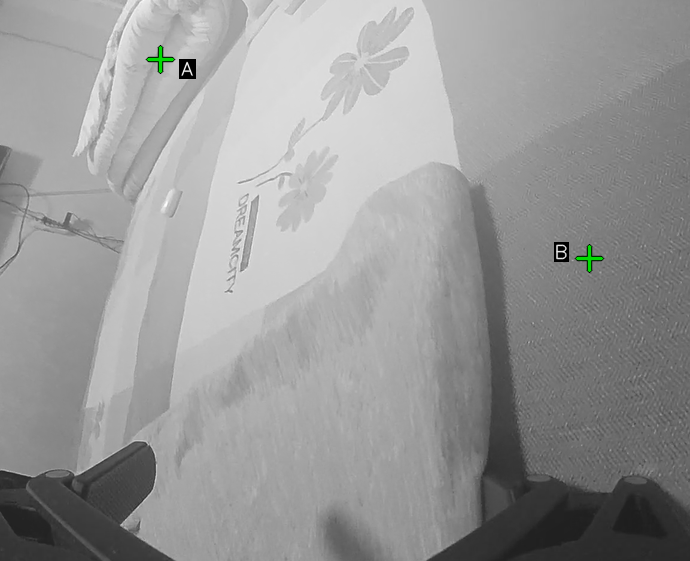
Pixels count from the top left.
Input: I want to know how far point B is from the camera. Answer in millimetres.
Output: 126 mm
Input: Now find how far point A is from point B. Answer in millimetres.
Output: 1028 mm
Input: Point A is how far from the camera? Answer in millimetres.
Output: 872 mm
